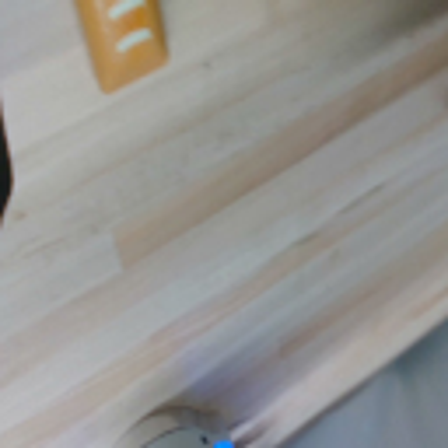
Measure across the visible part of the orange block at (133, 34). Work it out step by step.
Real size ~ 4.3 cm
Endpoints: (92, 46), (163, 26)
Apparent size = sqrt((163 - 92)**2 + (46 - 26)**2) = 74 px
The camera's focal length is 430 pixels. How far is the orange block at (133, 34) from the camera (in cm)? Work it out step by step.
Distance = focal length * real size / apparent size = 430 * 4.3 / 74 = 25.0 cm
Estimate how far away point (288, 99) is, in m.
0.368
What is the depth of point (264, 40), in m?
0.331
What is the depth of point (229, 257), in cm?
41.7
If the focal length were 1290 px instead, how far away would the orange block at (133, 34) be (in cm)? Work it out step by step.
Distance = focal length * real size / apparent size = 1290 * 4.3 / 74 = 75.0 cm
